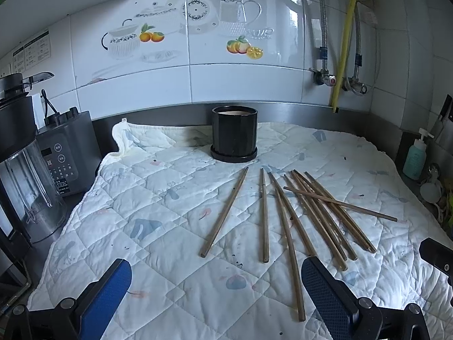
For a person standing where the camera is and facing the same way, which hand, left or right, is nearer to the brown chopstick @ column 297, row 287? Right
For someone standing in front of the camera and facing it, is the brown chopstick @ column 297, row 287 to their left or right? Left
